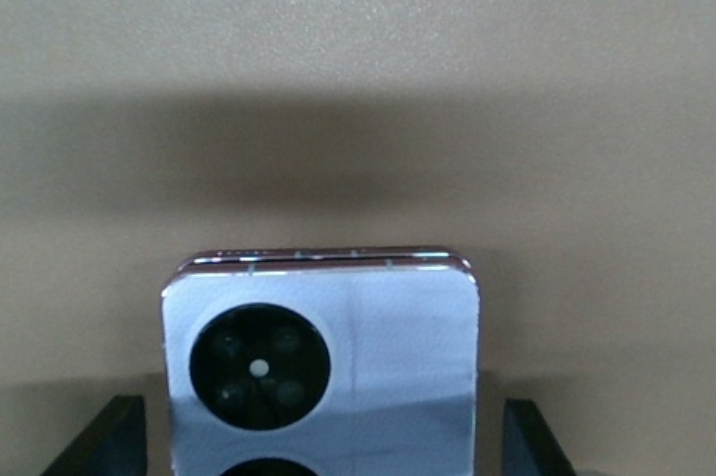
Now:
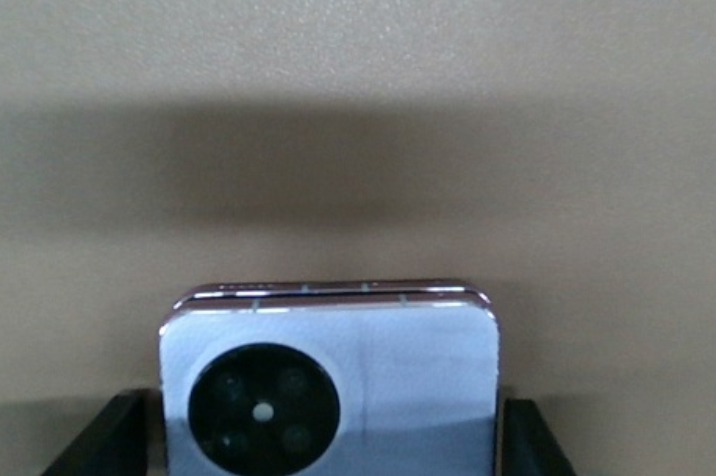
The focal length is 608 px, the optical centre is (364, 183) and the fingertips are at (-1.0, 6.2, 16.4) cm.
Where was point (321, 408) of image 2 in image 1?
[313, 364]
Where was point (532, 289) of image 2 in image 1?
[512, 257]
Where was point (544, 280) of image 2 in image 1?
[524, 249]
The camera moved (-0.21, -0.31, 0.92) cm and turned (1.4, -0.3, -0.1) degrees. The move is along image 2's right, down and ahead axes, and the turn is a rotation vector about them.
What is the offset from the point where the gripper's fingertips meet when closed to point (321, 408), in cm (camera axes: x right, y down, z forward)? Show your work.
In image 1: (313, 364)
Lens distortion: small
Without the rotation = (313, 364) rotated by (-1.4, 0.3, 0.1) degrees = (315, 380)
Parallax in y = 380 - 408 = -28 px
Pixels from centre = 380 - 183 = 197 px
Depth = (focal length * move down - pixels from centre * move ahead) / parallax = (608 * (-0.31) - 197 * 0.92) / (-28) = (-188.48 - 181.24) / (-28) = -369.72 / (-28) = 13.2 cm
Right of the camera = (x - centre x) * depth / focal length = (321 - 364) * 13.2 / 608 = -0.9 cm
Down from the camera = (y - centre y) * depth / focal length = (408 - 183) * 13.2 / 608 = 4.9 cm
From the fingertips = (right, down, depth) - fingertips = (-0.9, 4.9, 13.2) - (-1.0, 6.2, 16.4) = (0.1, -1.3, -3.2) cm
Would the fingertips close on that exact spot? maybe
